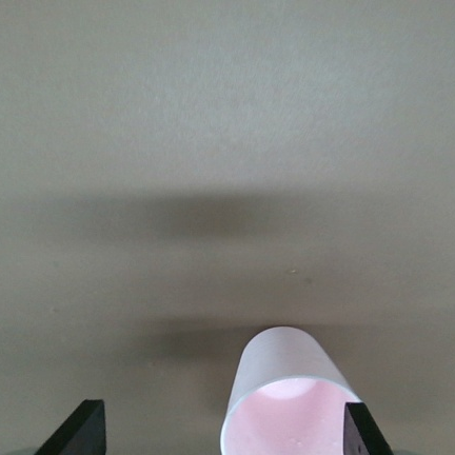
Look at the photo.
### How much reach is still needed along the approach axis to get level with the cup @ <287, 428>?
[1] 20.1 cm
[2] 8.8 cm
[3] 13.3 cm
2

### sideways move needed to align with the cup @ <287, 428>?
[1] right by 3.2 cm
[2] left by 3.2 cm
1

